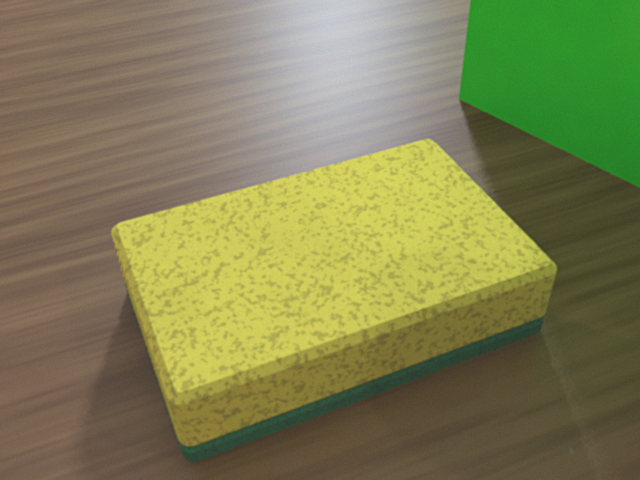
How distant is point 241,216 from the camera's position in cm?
21.5

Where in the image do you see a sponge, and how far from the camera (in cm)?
[324, 291], 19.2 cm

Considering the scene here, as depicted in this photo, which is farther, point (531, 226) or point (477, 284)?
point (531, 226)

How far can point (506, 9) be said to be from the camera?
273mm

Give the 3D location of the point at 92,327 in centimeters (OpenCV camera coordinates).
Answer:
(-6.7, 2.6, 22.0)

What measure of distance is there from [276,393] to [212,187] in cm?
10.9

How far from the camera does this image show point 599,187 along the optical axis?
0.27 metres

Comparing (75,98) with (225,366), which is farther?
(75,98)

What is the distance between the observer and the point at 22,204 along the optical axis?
0.26 metres

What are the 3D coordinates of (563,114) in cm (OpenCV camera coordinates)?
(9.0, -4.6, 27.5)

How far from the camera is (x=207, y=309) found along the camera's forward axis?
0.616 ft

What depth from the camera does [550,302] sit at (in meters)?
0.22

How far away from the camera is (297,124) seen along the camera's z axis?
29.9cm

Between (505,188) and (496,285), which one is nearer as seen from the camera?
(496,285)

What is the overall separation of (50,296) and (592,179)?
0.623ft

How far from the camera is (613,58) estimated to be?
24.9 cm

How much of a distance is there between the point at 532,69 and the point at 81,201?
0.563 feet
